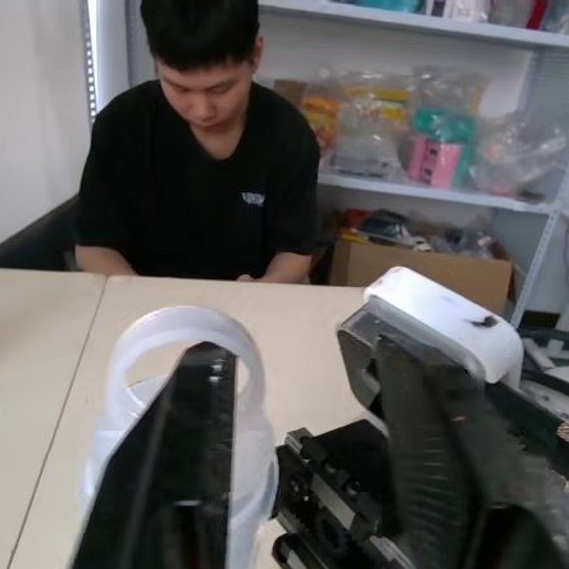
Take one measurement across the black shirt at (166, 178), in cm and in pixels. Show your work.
Physical span ≈ 44.7 cm
Edge pixels: (82, 175), (314, 184)
Span in pixels = √((314 − 82)² + (184 − 175)²) = 232 px
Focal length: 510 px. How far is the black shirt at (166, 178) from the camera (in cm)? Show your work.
Depth = focal length × physical span ÷ span in pixels = 510 × 44.7 ÷ 232 = 98.3 cm
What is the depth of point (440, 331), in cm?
13.1
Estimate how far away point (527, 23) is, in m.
1.49
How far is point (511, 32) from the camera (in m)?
1.41
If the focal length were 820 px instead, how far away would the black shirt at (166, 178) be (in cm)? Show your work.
Depth = focal length × physical span ÷ span in pixels = 820 × 44.7 ÷ 232 = 158.0 cm
